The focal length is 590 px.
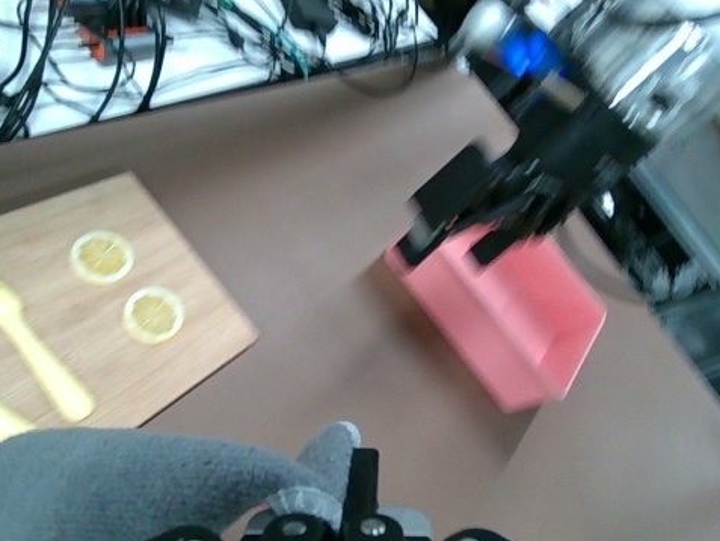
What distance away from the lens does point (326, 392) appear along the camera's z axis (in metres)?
0.718

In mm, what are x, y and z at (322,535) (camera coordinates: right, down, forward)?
(-8, 54, 119)

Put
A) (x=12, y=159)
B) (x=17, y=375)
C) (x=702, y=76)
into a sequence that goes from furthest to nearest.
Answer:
1. (x=12, y=159)
2. (x=17, y=375)
3. (x=702, y=76)

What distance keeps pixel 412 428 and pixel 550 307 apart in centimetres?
41.6

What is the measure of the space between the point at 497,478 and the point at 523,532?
0.252 feet

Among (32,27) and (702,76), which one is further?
(32,27)

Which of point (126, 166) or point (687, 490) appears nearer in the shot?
point (126, 166)

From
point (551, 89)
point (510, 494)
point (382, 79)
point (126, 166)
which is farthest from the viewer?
point (382, 79)

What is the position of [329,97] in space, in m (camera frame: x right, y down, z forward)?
(-0.052, -0.300, 1.013)

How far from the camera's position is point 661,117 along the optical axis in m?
0.386

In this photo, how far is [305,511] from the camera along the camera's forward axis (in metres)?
0.128

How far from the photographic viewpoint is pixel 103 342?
0.579 meters

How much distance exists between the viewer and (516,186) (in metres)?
0.441

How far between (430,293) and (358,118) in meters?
0.359

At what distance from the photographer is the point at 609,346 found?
1.153m

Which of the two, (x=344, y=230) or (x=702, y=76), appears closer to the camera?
(x=702, y=76)

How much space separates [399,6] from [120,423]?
107.9cm

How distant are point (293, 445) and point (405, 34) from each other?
37.89 inches

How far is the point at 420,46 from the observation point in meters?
1.303

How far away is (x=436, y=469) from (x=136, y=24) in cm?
71.6

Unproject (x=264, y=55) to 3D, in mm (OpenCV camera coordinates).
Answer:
(-158, -359, 974)

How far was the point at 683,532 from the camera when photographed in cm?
100.5

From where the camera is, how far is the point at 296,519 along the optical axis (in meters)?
0.122
